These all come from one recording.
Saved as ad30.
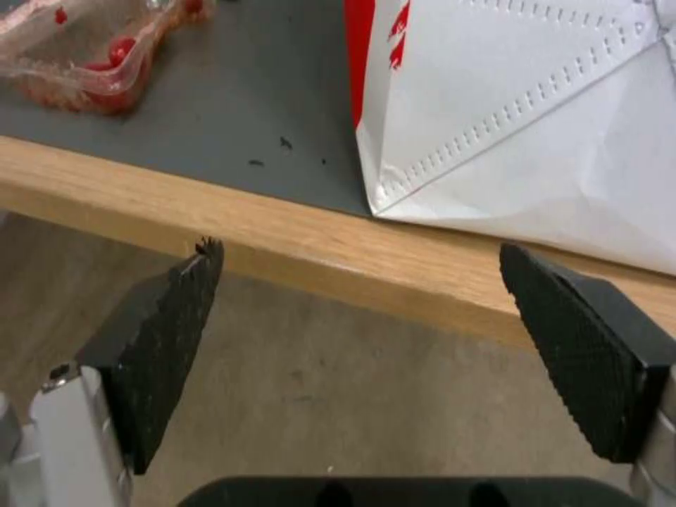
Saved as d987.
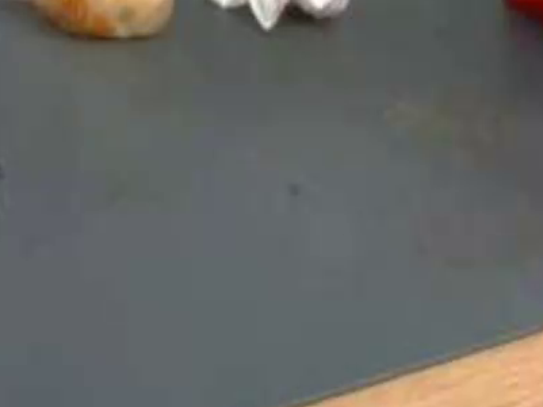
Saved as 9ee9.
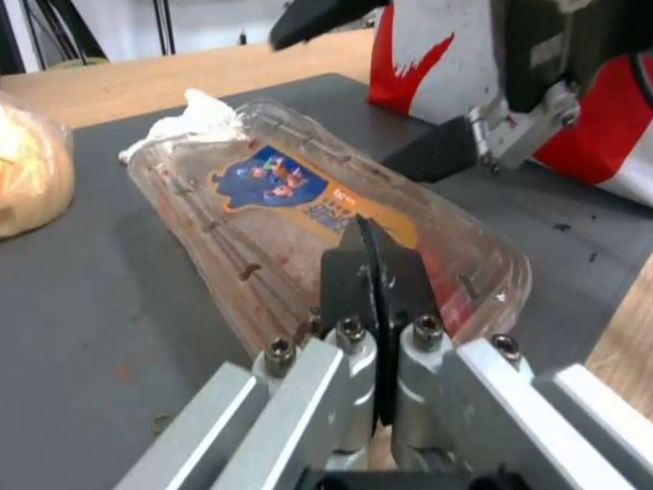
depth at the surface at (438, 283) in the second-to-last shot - 258 mm
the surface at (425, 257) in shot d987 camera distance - 269 mm
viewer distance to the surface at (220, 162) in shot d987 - 305 mm
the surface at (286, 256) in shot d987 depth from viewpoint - 259 mm
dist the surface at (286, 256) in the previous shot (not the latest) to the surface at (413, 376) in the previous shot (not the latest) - 64 mm
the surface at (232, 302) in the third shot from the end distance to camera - 1088 mm
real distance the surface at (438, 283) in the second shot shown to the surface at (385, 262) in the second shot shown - 21 mm
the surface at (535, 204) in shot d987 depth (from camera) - 311 mm
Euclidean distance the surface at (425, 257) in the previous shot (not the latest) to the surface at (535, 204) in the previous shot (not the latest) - 76 mm
